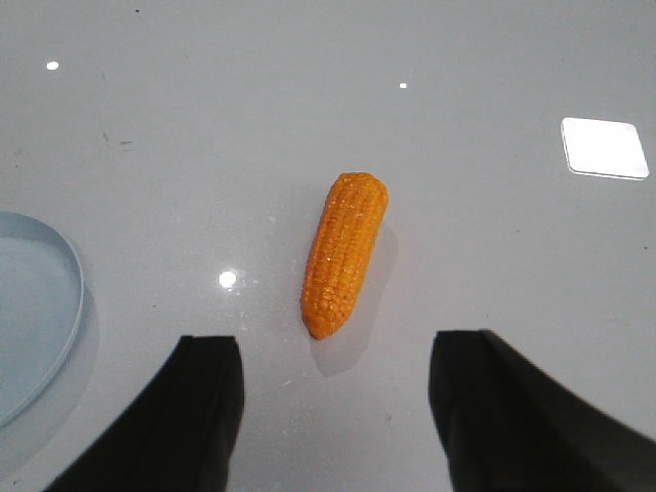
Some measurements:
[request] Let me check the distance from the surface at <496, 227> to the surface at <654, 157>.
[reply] Close to 180 mm.
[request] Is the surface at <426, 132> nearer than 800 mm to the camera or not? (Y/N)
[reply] Y
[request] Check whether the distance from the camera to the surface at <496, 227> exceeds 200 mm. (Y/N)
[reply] Y
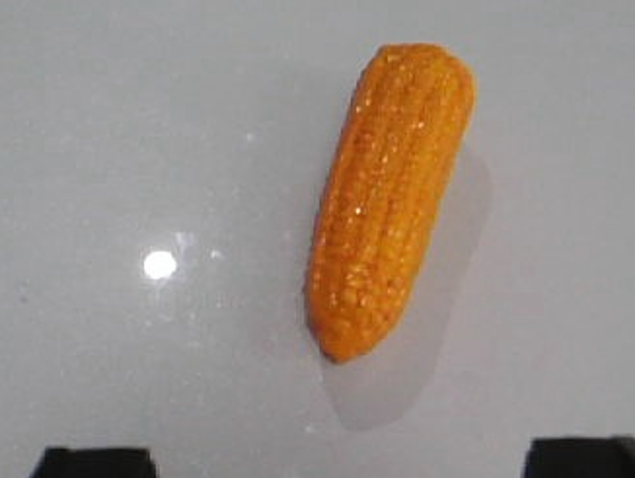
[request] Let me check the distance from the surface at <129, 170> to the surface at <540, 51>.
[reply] Close to 188 mm.
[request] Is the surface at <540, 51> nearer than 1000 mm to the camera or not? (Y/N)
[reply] Y
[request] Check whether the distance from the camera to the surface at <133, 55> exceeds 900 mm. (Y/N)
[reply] N
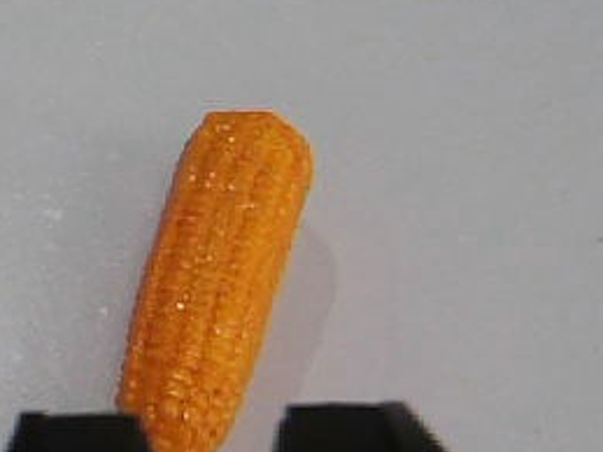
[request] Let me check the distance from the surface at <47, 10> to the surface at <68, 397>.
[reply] Close to 184 mm.
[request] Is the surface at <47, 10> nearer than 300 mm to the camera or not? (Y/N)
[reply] N
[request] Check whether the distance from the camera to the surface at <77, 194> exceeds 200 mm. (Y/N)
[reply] Y
